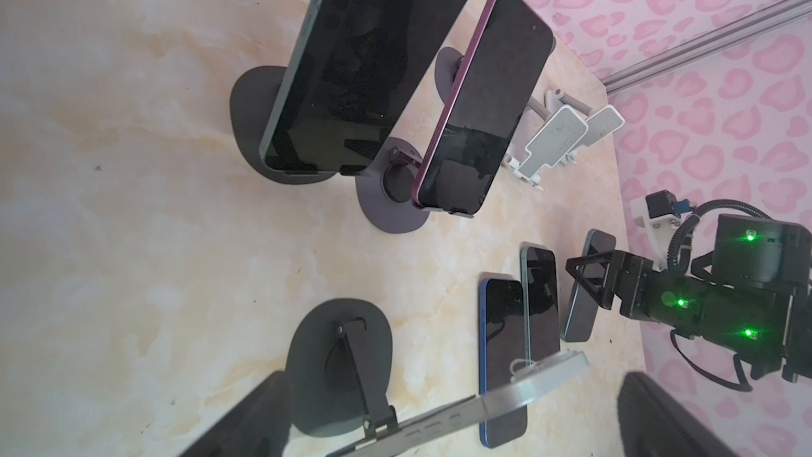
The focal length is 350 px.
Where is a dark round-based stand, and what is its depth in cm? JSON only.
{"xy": [326, 397], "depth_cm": 23.6}
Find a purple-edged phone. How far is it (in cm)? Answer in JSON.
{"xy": [507, 53], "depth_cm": 24.2}
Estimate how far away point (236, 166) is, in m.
0.225
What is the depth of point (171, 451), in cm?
17.8
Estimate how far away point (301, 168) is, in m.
0.210
